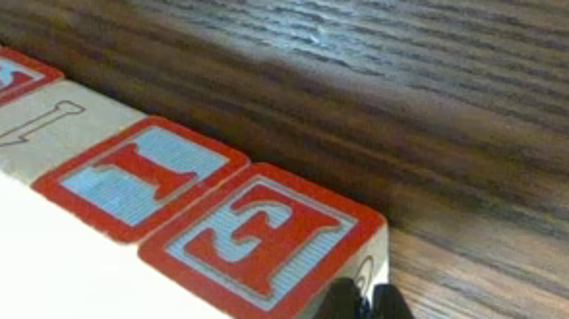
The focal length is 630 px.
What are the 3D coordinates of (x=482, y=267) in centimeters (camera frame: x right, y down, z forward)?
(3.2, 1.7, 10.1)

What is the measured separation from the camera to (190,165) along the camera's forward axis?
0.124 metres

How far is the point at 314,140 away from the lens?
0.113 m

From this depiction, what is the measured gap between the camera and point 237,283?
9.9 cm

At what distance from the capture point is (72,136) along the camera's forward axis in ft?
0.446

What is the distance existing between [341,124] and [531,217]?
34 millimetres

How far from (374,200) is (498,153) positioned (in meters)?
0.027

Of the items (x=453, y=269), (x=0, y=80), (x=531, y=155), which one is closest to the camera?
(x=531, y=155)

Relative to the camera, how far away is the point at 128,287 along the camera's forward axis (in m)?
0.112

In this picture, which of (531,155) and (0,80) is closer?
(531,155)

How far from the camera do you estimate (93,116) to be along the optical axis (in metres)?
0.141

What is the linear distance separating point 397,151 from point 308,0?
28 millimetres

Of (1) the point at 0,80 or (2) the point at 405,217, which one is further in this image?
(1) the point at 0,80

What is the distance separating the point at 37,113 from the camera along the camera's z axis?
144mm

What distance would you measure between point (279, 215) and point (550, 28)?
0.181ft

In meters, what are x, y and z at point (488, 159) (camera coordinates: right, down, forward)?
(0.030, 0.000, 0.090)

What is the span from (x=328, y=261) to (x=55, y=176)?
0.056 metres

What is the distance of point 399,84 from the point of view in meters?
0.095

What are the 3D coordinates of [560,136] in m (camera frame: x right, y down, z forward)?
(0.037, -0.003, 0.081)

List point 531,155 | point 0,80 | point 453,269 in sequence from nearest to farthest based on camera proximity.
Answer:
point 531,155 → point 453,269 → point 0,80

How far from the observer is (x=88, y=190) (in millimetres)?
120

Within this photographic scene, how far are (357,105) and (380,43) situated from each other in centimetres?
1.3
